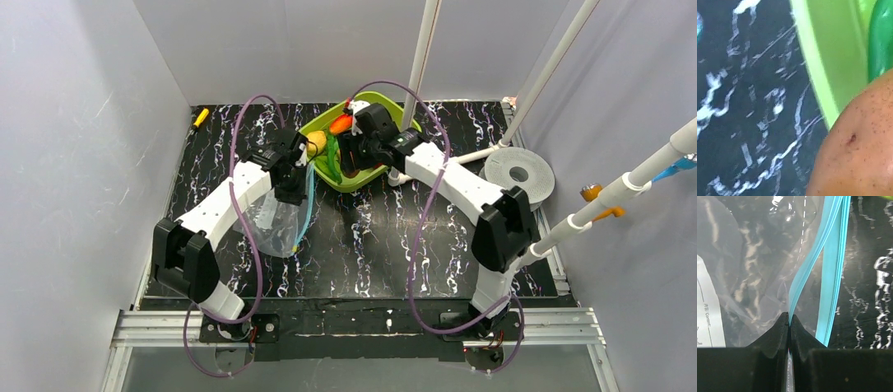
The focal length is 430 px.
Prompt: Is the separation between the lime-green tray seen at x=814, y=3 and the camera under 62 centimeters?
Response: Yes.

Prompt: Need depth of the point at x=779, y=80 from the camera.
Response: 34.4 centimeters.

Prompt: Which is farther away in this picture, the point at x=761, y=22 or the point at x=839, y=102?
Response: The point at x=761, y=22.

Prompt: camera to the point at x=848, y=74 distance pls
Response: 26.3 centimeters.

